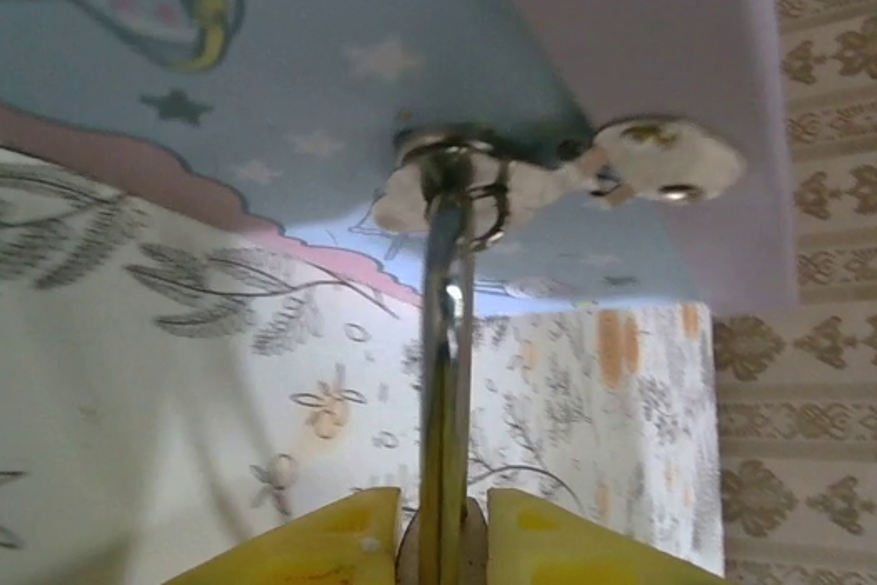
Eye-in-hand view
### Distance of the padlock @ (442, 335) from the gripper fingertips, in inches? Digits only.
1.7

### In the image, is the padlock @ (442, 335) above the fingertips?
yes

